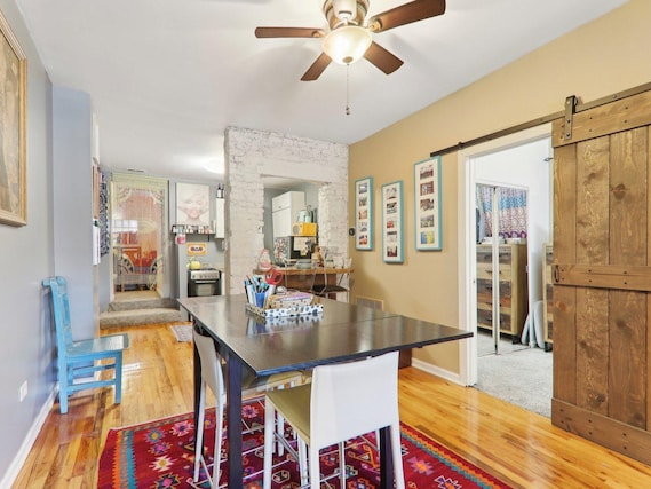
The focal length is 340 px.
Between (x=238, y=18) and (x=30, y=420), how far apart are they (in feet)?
9.45

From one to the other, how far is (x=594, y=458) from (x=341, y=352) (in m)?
1.94

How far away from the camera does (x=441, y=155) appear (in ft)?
11.0

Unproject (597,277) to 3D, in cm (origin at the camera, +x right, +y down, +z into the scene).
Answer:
(174, 21, 223)

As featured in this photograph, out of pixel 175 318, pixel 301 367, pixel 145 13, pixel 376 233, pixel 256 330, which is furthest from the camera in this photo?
pixel 175 318

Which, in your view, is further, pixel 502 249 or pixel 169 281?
pixel 169 281

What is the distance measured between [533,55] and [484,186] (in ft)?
6.88

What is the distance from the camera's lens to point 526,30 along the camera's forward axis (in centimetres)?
234

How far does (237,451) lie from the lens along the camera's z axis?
1.31m

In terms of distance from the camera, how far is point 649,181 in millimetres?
2012

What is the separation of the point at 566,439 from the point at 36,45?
4.51 meters

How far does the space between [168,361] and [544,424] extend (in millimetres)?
3512

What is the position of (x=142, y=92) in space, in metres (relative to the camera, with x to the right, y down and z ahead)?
(-1.70, -1.41, 3.02)

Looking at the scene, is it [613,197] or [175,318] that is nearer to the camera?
[613,197]

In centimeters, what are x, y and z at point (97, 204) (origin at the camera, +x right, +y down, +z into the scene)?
(-259, -46, 369)

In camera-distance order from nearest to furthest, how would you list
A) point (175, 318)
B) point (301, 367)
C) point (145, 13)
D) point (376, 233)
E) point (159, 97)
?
point (301, 367) < point (145, 13) < point (159, 97) < point (376, 233) < point (175, 318)

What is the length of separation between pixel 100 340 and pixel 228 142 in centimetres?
246

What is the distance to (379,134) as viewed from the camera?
163 inches

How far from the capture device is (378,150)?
4.17 metres

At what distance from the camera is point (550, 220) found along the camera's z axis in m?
4.75

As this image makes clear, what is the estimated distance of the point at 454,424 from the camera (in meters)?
2.44

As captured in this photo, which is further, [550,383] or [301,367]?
[550,383]

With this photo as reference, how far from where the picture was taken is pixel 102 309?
559cm
